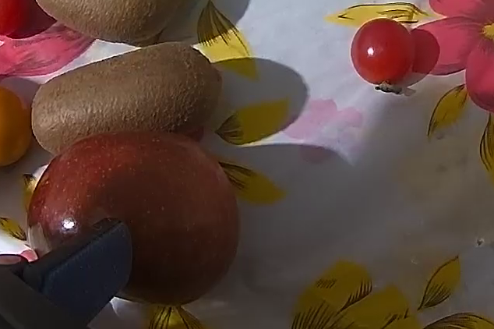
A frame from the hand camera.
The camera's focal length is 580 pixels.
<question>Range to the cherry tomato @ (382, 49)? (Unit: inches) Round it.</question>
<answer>roughly 9 in</answer>
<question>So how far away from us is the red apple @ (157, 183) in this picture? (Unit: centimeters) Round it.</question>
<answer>roughly 16 cm</answer>
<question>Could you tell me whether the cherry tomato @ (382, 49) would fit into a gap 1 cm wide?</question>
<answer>nope</answer>
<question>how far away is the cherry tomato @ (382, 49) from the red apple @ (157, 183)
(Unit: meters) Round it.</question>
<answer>roughly 0.11 m</answer>
